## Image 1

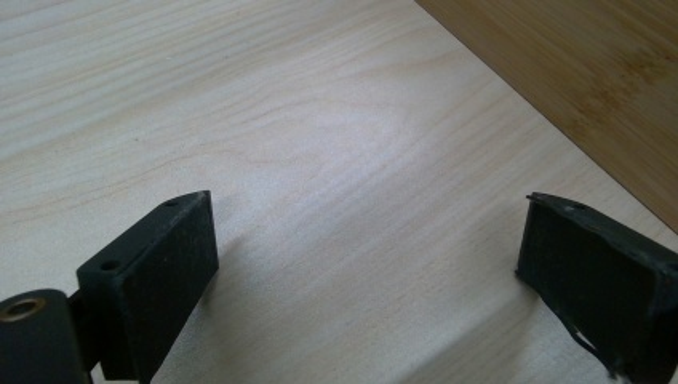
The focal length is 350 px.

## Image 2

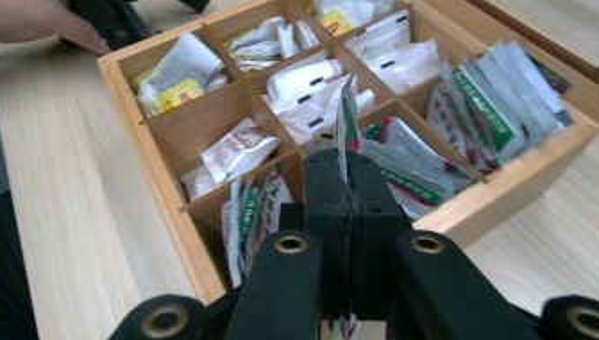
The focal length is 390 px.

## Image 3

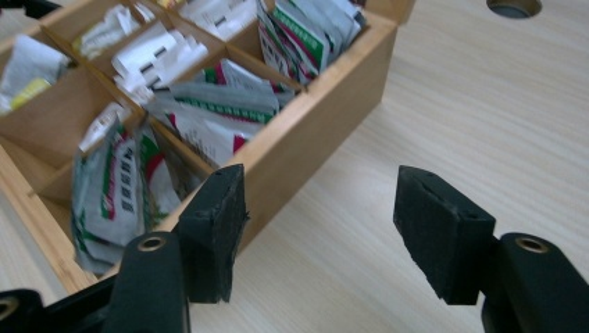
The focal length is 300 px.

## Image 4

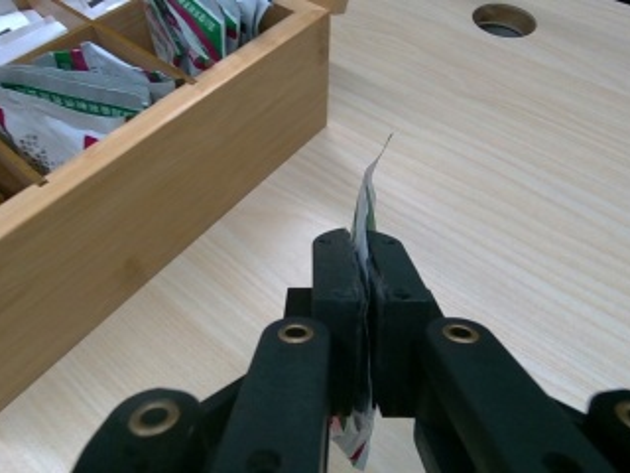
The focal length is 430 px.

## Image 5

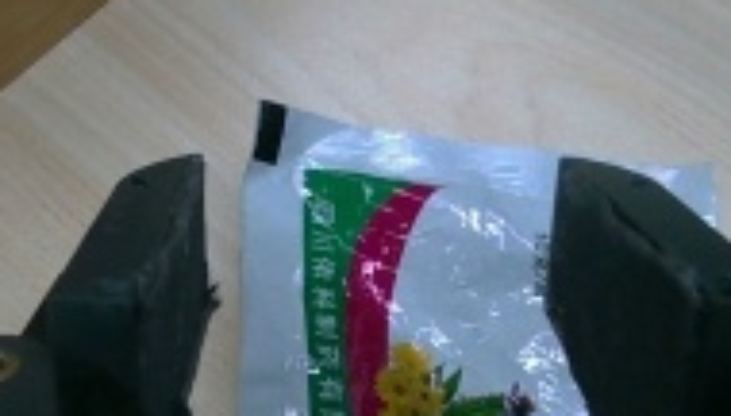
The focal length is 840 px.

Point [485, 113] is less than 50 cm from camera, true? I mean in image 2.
Yes
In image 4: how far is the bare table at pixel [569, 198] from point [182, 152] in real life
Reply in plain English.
Looks like 20.9 cm.
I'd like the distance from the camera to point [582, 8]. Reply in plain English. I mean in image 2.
The camera is 39.0 cm from point [582, 8].
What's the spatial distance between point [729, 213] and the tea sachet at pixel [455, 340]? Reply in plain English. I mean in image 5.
Around 6.2 cm.
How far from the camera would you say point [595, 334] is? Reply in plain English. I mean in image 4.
I'd say 19.6 cm.
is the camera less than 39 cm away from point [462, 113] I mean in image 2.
Yes
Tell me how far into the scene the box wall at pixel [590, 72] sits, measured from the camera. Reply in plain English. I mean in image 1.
It's about 11.0 cm away.
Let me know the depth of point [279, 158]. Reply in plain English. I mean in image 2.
That's 21.3 cm.
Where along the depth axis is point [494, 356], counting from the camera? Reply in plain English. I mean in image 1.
Roughly 9.3 cm from the viewpoint.
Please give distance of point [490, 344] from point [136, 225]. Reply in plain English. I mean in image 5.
That's roughly 6.9 cm.
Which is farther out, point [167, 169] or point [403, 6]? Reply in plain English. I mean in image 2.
Point [403, 6], I'd say.
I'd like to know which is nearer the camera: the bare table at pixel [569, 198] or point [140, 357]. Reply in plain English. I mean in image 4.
That's point [140, 357].
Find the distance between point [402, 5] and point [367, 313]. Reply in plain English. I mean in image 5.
Close to 6.9 cm.
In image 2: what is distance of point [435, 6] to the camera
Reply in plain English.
28.0 cm or so.
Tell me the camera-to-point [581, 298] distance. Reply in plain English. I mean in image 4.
Approximately 20.5 cm.
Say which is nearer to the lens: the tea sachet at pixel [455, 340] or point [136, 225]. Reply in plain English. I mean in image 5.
It's point [136, 225].
